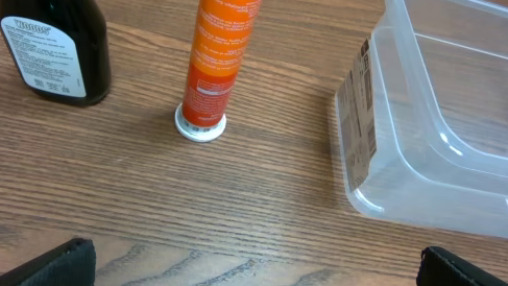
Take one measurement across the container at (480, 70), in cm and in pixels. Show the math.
Real size: about 15.1 cm
Edge pixels: (463, 231), (503, 8)
Apparent size = sqrt((503 - 463)^2 + (231 - 8)^2) = 227 px
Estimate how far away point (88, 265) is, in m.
0.093
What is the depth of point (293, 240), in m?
0.207
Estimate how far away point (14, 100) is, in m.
0.206
